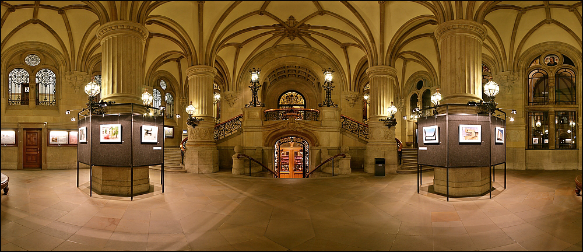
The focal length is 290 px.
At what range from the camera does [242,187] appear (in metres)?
9.55

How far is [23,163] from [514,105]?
85.9ft

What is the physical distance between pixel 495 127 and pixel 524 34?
32.5 ft

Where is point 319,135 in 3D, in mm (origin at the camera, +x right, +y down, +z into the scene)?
(1453, 505, 15164)

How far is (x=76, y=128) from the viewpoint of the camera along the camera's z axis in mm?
15773

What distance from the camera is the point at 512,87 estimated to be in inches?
617

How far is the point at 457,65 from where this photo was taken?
28.8 ft

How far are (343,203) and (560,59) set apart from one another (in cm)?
1607

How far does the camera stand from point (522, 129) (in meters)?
15.4

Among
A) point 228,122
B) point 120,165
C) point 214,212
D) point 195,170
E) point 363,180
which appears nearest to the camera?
point 214,212

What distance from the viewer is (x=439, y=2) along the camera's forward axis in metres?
9.08

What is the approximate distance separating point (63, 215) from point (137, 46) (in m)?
5.25

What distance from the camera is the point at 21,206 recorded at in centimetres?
674

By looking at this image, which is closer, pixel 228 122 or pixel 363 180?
pixel 363 180

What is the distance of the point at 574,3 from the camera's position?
1266 centimetres

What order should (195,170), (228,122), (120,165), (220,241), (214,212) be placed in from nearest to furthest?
(220,241)
(214,212)
(120,165)
(195,170)
(228,122)

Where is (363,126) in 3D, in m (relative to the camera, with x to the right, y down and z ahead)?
(4.23, 0.05, 16.98)

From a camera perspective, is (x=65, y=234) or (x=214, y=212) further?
(x=214, y=212)

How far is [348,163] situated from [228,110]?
11.9 metres

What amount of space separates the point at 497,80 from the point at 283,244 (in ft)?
54.3

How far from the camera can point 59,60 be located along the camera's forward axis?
15477 mm

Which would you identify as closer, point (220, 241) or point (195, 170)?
point (220, 241)

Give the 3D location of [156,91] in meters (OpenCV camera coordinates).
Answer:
(-10.24, -2.63, 21.94)
